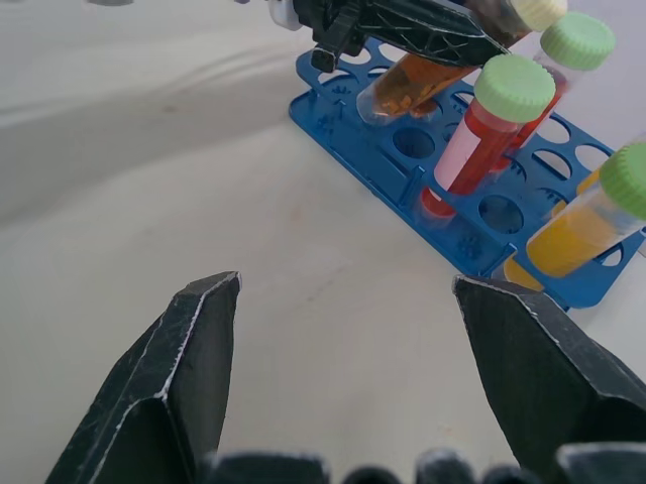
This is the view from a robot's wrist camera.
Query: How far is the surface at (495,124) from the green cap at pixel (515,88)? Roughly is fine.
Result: 2 centimeters.
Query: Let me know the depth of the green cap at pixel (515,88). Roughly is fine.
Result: 17 centimeters.
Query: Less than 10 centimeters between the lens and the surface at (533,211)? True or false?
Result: False.
